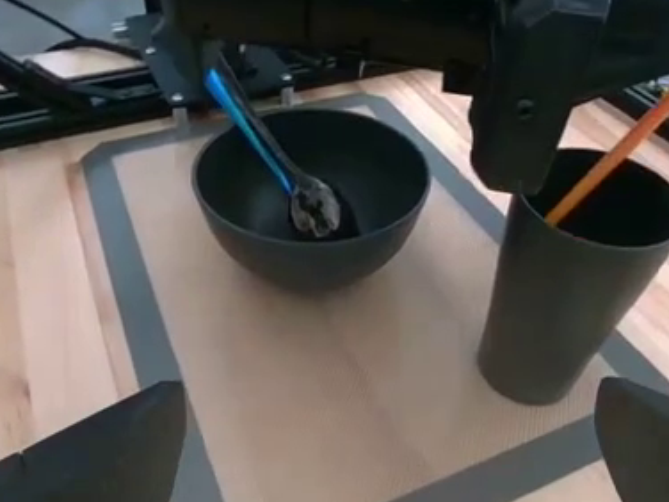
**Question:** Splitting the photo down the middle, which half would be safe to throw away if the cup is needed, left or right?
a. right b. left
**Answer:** b

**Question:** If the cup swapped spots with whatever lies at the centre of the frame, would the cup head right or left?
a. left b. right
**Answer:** a

